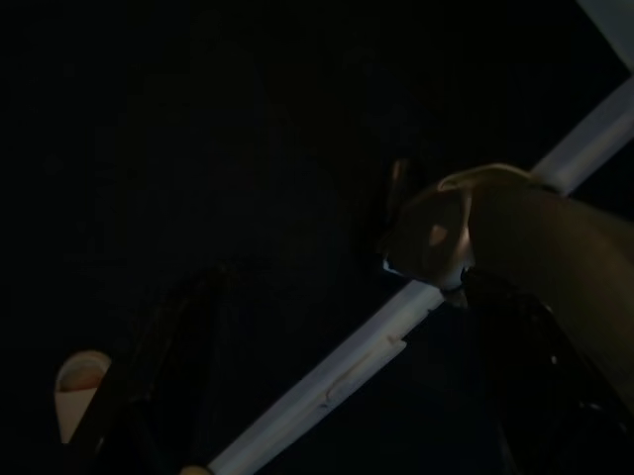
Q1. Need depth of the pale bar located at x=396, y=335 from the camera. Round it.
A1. 68 centimetres

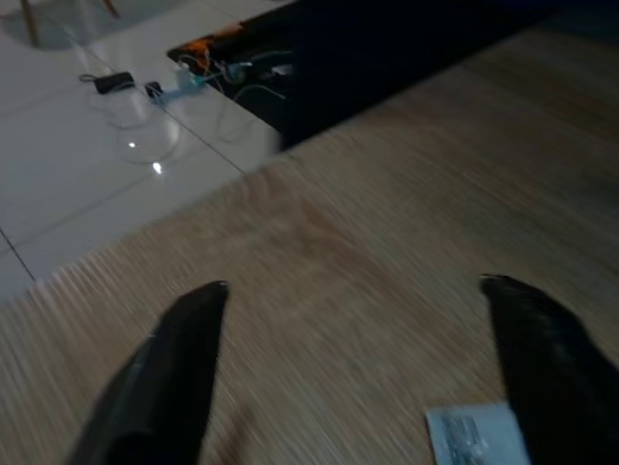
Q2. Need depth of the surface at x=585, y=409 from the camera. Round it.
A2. 7 centimetres

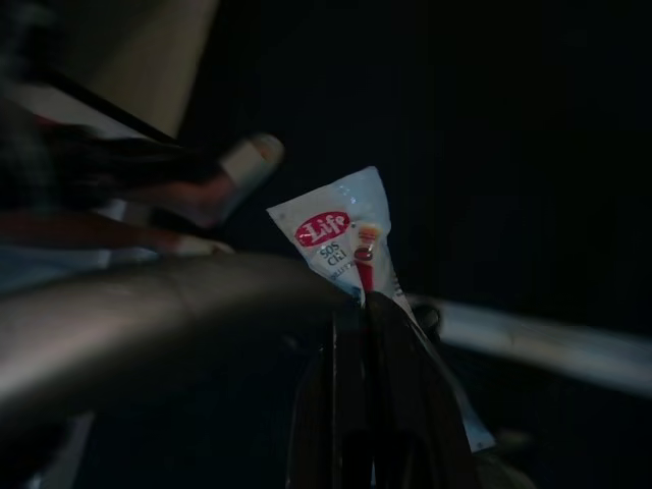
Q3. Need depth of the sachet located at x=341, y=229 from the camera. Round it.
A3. 15 centimetres

